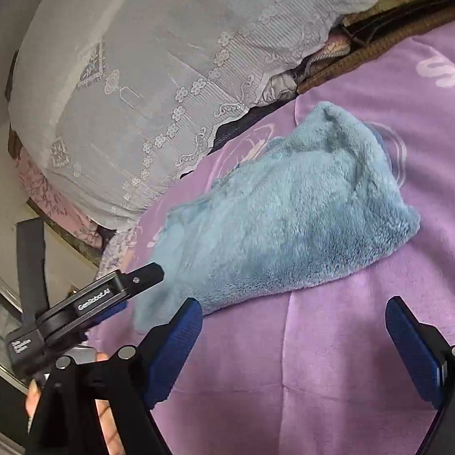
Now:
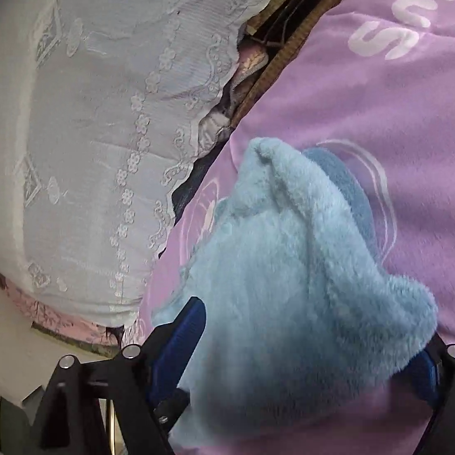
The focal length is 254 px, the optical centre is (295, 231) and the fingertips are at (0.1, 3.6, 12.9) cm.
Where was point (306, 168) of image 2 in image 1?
[364, 130]
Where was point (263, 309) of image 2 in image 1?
[310, 195]
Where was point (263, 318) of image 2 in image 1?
[309, 199]
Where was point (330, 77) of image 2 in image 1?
[393, 82]
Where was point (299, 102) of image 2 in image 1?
[364, 91]
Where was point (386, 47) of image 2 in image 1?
[439, 75]
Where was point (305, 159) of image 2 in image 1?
[364, 126]
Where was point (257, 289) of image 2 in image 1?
[306, 185]
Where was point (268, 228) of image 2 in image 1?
[322, 156]
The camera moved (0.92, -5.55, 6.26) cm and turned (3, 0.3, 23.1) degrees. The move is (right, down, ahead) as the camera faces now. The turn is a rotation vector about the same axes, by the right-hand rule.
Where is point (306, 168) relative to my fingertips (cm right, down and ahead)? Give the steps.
Same point in image 1: (364, 130)
Lens distortion: too large to triangulate
Estimated depth: about 12.9 cm
Right of the camera = (x - centre x) * depth / focal length = (306 - 295) * 12.9 / 254 = 0.6 cm
Down from the camera = (y - centre y) * depth / focal length = (168 - 231) * 12.9 / 254 = -3.2 cm
From the fingertips = (right, down, depth) - fingertips = (0.6, -3.2, 12.9) - (0.1, 3.6, 12.9) = (0.5, -6.8, 0.0) cm
Is that point where the fingertips would close? no
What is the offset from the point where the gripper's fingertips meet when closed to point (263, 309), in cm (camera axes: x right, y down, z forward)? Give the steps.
Same point in image 1: (310, 195)
Lens distortion: small
With the camera's turn undone = (310, 195) rotated by (-3, -0.3, -23.1) degrees = (296, 205)
Disparity in y = 205 - 309 = -104 px
Pixels from centre = 205 - 231 = -26 px
Depth = (focal length * move down - pixels from centre * move ahead) / disparity = (254 * (-5.55) - (-26) * 6.26) / (-104) = (-1409.7 - (-162.76)) / (-104) = -1246.94 / (-104) = 12.0 cm
Right of the camera = (x - centre x) * depth / focal length = (263 - 295) * 12.0 / 254 = -1.5 cm
Down from the camera = (y - centre y) * depth / focal length = (309 - 231) * 12.0 / 254 = 3.7 cm
From the fingertips = (right, down, depth) - fingertips = (-1.5, 3.7, 12.0) - (0.1, 3.6, 12.9) = (-1.6, 0.1, -0.9) cm
Is that point where the fingertips would close? yes
